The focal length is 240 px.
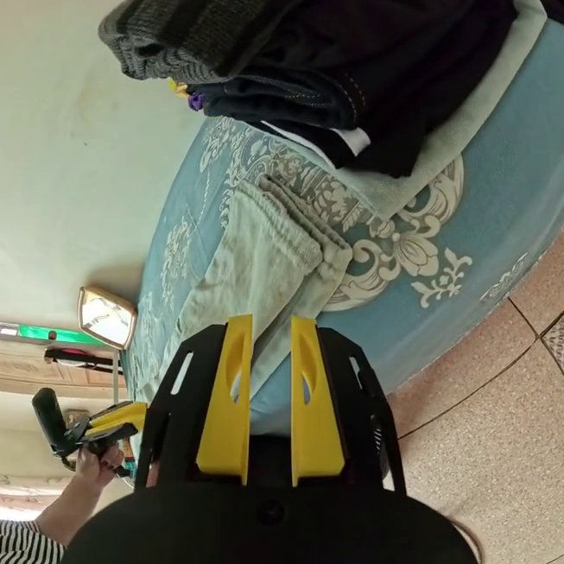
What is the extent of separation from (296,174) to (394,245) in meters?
0.171

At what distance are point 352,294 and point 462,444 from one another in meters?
0.665

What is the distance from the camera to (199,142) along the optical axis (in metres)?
0.798

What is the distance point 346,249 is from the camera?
20.0cm

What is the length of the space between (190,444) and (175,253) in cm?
73.9

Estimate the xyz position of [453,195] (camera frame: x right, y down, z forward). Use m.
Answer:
(0.133, -0.072, 0.159)

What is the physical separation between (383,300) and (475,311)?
0.162 meters

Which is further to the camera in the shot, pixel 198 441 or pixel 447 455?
pixel 447 455

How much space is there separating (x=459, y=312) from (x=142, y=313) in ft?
3.945

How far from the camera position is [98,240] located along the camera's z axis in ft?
3.199

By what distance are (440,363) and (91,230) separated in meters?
1.469

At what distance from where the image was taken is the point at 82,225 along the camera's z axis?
893 millimetres

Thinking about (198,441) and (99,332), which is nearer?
(198,441)

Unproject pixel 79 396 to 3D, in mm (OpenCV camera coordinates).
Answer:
(-1979, 1016, 1670)

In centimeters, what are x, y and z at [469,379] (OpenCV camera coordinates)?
(51.9, 24.1, 51.1)

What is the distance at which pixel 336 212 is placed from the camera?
23.3 centimetres

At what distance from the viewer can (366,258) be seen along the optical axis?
20.0cm

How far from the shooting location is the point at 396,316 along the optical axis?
0.208 metres

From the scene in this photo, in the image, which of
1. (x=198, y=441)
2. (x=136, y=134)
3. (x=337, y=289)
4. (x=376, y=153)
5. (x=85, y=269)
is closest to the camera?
(x=198, y=441)

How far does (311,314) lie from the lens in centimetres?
22.5

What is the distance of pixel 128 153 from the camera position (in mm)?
810

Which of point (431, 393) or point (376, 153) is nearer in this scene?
point (376, 153)

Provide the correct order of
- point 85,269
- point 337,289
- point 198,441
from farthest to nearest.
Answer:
1. point 85,269
2. point 337,289
3. point 198,441
